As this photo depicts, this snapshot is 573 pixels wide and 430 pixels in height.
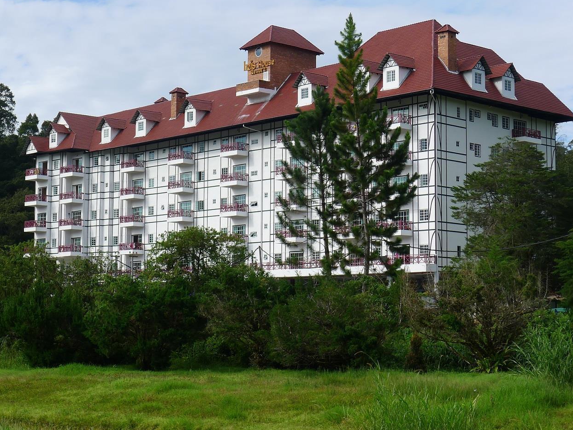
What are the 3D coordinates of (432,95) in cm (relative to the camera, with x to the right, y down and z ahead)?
(767, -628, 4747)

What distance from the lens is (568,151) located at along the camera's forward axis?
71680 mm

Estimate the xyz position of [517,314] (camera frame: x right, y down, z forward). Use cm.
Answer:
(527, 226, 2065)

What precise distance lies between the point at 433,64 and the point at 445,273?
25.9 meters

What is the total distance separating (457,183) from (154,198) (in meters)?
23.2

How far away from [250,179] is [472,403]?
41.6 meters

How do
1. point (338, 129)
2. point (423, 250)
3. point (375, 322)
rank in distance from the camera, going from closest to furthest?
point (375, 322)
point (338, 129)
point (423, 250)

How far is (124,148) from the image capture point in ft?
213

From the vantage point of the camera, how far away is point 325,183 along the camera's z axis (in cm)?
4149

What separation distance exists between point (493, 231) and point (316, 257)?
1119 cm

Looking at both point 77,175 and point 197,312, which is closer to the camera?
point 197,312

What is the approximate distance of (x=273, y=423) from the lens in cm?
1679

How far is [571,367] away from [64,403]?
1076 cm

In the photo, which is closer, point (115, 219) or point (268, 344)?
point (268, 344)

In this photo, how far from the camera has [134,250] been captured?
2411 inches

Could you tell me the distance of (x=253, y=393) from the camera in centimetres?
1924

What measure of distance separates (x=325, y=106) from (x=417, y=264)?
11169mm

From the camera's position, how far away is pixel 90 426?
1798 centimetres

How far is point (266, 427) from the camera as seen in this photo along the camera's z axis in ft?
54.1

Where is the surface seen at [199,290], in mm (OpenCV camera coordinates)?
(-2757, 2397, 28824)

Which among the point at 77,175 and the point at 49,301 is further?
the point at 77,175

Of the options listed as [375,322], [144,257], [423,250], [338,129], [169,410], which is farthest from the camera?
[144,257]

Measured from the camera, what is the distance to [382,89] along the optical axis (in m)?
49.6
